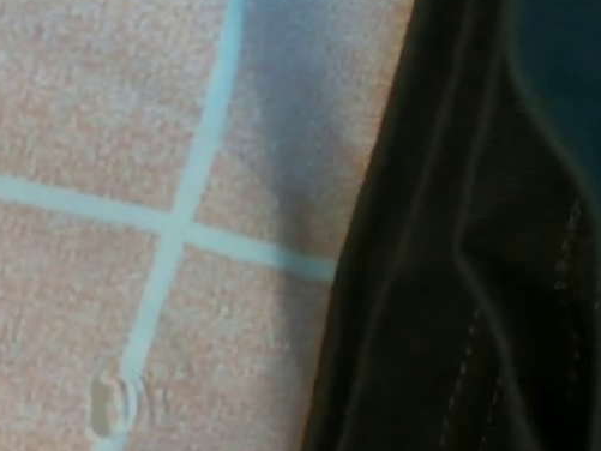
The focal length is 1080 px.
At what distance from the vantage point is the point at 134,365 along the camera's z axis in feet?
0.449

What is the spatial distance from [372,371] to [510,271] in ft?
0.070

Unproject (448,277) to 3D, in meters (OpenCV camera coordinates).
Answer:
(0.019, 0.007, 0.142)

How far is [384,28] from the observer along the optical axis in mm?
142

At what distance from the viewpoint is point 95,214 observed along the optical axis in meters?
0.133

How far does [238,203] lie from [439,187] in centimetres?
2.6

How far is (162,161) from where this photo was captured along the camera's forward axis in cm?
13.5

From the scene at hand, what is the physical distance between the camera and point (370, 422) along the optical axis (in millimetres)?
142

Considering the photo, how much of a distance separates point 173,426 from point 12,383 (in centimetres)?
2.2

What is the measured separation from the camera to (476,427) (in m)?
0.140

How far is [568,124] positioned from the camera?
14.3 cm

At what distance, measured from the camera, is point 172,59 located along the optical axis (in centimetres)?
13.4

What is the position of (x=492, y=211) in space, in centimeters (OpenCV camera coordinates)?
(2.4, -0.2, 14.2)

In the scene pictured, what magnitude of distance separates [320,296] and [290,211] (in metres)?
0.012

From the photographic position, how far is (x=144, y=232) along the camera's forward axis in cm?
13.5

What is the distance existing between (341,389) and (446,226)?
0.082 feet

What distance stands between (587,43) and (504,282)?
1.32 inches

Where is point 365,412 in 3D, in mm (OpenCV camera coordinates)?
(8, 24, 142)
